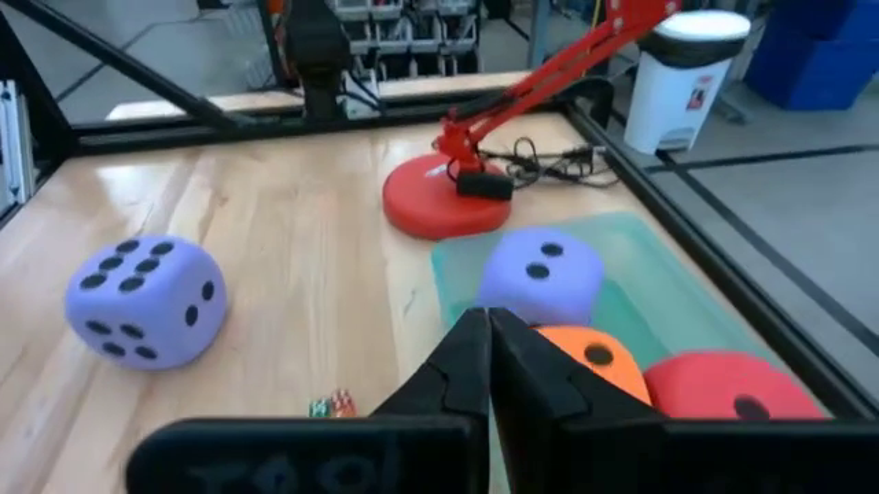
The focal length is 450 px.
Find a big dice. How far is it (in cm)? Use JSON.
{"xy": [144, 299], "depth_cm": 30.2}
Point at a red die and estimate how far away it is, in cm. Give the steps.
Pixel: (706, 384)
Endpoints: (647, 385), (797, 385)
Size in the image = 797 − 647 = 150 px
Real size ≈ 7.7 cm
Distance from the camera = focal length × real size ÷ size in the image = 450 × 7.7 ÷ 150 = 23.1 cm
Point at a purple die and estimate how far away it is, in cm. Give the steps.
Pixel: (544, 269)
Endpoints: (488, 260), (596, 293)
Size in the image = √((596 − 488)² + (293 − 260)²) = 113 px
Real size ≈ 7.6 cm
Distance from the camera = focal length × real size ÷ size in the image = 450 × 7.6 ÷ 113 = 30.3 cm
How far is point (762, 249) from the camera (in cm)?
165.4
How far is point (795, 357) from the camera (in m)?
0.335
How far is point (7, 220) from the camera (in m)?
0.498
